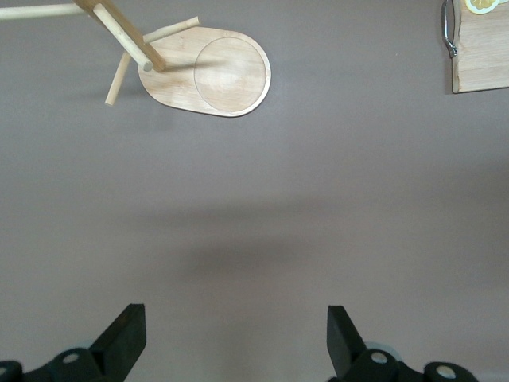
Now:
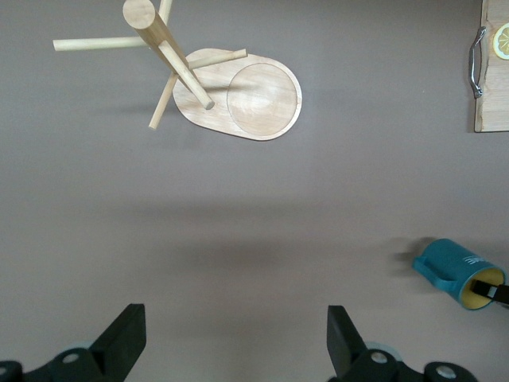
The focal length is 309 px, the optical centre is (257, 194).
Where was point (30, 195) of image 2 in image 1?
[6, 188]
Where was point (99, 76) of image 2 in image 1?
[63, 63]
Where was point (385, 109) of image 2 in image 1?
[358, 76]
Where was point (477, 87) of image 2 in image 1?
[452, 45]
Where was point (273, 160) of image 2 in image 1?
[247, 136]
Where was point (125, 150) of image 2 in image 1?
[96, 137]
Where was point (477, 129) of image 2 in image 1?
[455, 90]
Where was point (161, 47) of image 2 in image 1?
[95, 10]
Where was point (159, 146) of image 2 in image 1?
[130, 130]
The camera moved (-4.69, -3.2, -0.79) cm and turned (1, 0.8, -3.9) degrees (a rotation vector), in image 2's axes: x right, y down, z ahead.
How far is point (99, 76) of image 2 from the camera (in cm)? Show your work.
Same point in image 1: (63, 63)
Lens distortion: small
Corrected for the turn = (63, 63) rotated by (-1, -0.8, 3.9) degrees = (68, 55)
Disparity in x = 68 - 99 = -31 px
Pixels from centre = 68 - 257 = -189 px
Depth = (focal length × move right - pixels from centre × move ahead) / disparity = (309 × (-4.69) - (-189) × (-0.79)) / (-31) = (-1449.21 - 149.31) / (-31) = -1598.52 / (-31) = 51.6 cm
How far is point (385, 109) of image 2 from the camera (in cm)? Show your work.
Same point in image 1: (358, 76)
Lens distortion: small
Corrected for the turn = (358, 76) rotated by (-1, -0.8, 3.9) degrees = (360, 90)
Disparity in x = 360 - 385 = -25 px
Pixels from centre = 360 - 257 = 103 px
Depth = (focal length × move right - pixels from centre × move ahead) / disparity = (309 × (-4.69) - 103 × (-0.79)) / (-25) = (-1449.21 - (-81.37)) / (-25) = -1367.84 / (-25) = 54.7 cm
